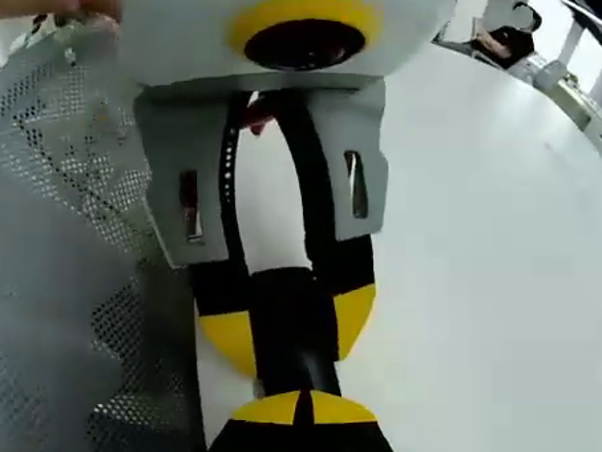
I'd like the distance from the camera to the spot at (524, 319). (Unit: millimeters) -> Its depth is about 164mm.
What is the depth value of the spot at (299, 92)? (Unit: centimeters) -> The depth is 9cm.
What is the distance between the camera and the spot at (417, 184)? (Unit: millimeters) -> Close to 234mm.
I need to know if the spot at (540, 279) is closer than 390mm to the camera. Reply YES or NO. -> YES
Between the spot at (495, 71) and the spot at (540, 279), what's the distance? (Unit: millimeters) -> Somewhere around 808mm.
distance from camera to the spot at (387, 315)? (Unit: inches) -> Looks like 6in.
